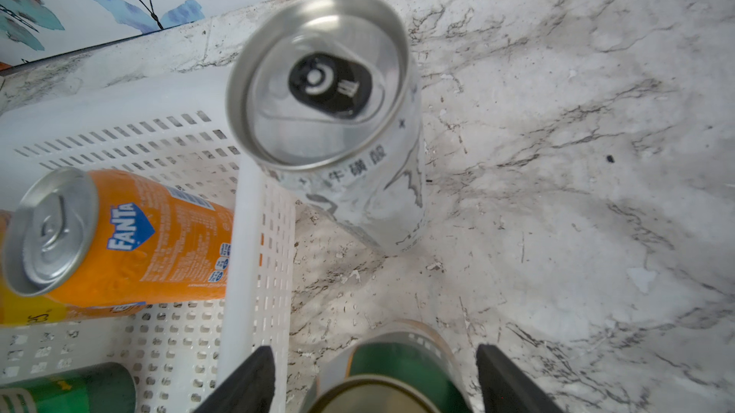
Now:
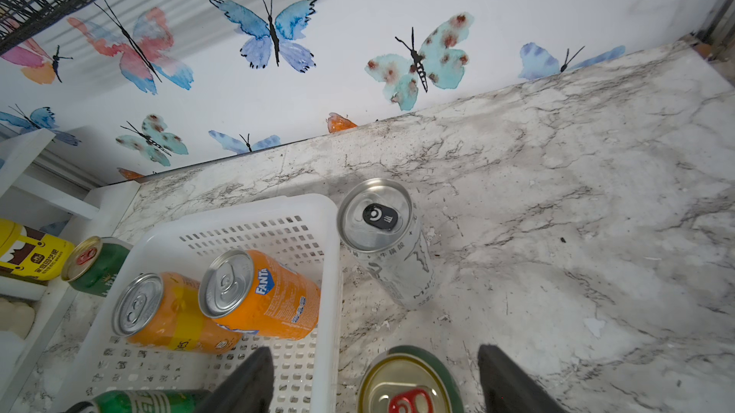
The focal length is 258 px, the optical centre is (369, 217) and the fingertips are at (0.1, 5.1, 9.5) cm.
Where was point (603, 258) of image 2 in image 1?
[665, 186]
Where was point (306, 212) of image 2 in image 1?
[211, 103]
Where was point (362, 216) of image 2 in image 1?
[287, 84]
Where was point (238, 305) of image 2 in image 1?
[72, 271]
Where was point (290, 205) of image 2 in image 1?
[182, 90]
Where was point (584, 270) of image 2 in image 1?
[635, 201]
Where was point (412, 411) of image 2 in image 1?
out of view
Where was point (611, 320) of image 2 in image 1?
[665, 271]
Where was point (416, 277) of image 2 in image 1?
[403, 218]
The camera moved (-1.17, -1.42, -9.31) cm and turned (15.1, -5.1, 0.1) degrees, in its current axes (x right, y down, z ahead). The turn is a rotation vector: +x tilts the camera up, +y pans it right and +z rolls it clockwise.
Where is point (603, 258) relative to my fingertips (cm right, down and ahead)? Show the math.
Same point in image 1: (665, 186)
Lens distortion: small
Without the rotation = (665, 186) rotated by (-15.1, 5.1, -0.1) degrees = (725, 254)
Parallax in x = 725 - 603 = 122 px
Pixels from centre = 725 - 369 = 356 px
Depth = (focal length * move right - pixels from centre * move ahead) / parallax = (258 * (-1.17) - 356 * (-9.31)) / 122 = (-301.86 - (-3314.36)) / 122 = 3012.5 / 122 = 24.7 cm
Right of the camera: about 22.5 cm
Down from the camera: about 3.8 cm
Offset = (right, down, depth) - fingertips = (22.5, 3.8, 24.7) - (0.1, 5.1, 9.5) = (22.4, -1.3, 15.2) cm
Between the fingers? no
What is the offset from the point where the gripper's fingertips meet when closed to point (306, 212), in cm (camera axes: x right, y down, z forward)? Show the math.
Same point in image 1: (211, 103)
Lens distortion: small
Without the rotation = (211, 103) rotated by (-15.1, 5.1, -0.1) degrees = (251, 181)
Parallax in x = 251 - 306 = -55 px
Pixels from centre = 251 - 369 = -118 px
Depth = (focal length * move right - pixels from centre * move ahead) / parallax = (258 * (-1.17) - (-118) * (-9.31)) / (-55) = (-301.86 - 1098.58) / (-55) = -1400.44 / (-55) = 25.5 cm
Right of the camera = (x - centre x) * depth / focal length = (306 - 369) * 25.5 / 258 = -6.2 cm
Down from the camera = (y - centre y) * depth / focal length = (212 - 217) * 25.5 / 258 = -0.5 cm
Offset = (right, down, depth) - fingertips = (-6.2, -0.5, 25.5) - (0.1, 5.1, 9.5) = (-6.3, -5.6, 16.0) cm
Between the fingers? no
